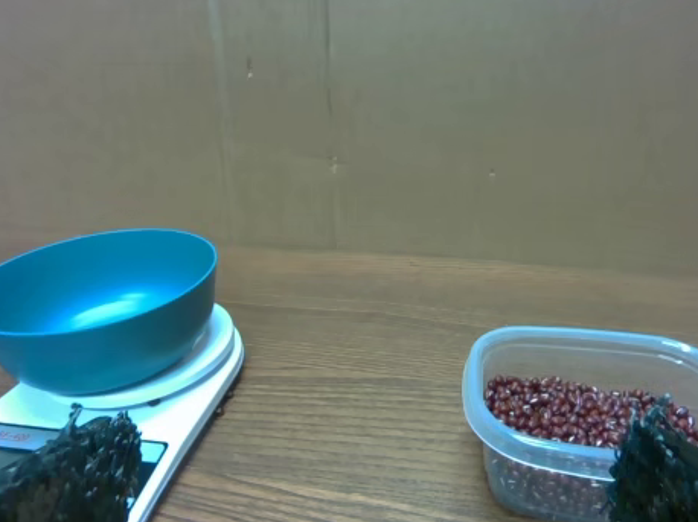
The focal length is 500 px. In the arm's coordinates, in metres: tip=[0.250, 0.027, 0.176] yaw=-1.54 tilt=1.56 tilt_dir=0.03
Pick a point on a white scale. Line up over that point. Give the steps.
White scale: at (5, 446)
Spot straight below the gripper: below the picture
Error right in the picture ≈ -0.242 m
Error up in the picture ≈ 0.163 m
Picture right, in the arm's axes = (cos(yaw), sin(yaw)) = (cos(-1.54), sin(-1.54)) = (0.031, -1.000)
Picture up, in the arm's axes = (-sin(yaw), cos(yaw)) = (1.000, 0.031)
Move = error right × picture right + error up × picture up = -0.242 × (0.031, -1.000) + 0.163 × (1.000, 0.031) = (0.155, 0.247) m
New position = tip + move = (0.250, 0.027) + (0.155, 0.247) = (0.405, 0.274) m
Length of the move = √(0.155² + 0.247²) = 0.292 m
Lined up already (within 0.02 m)? 0.292 ≥ 0.02, so no
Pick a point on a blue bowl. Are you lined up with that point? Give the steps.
Blue bowl: at (90, 305)
Spot straight below the gripper: below the picture
Error right in the picture ≈ -0.248 m
Error up in the picture ≈ 0.290 m
Picture right, in the arm's axes = (cos(yaw), sin(yaw)) = (cos(-1.54), sin(-1.54)) = (0.031, -1.000)
Picture up, in the arm's axes = (-sin(yaw), cos(yaw)) = (1.000, 0.031)
Move = error right × picture right + error up × picture up = -0.248 × (0.031, -1.000) + 0.290 × (1.000, 0.031) = (0.282, 0.257) m
New position = tip + move = (0.250, 0.027) + (0.282, 0.257) = (0.532, 0.284) m
Length of the move = √(0.282² + 0.257²) = 0.382 m
Lined up (within 0.02 m)? 0.382 ≥ 0.02, so no
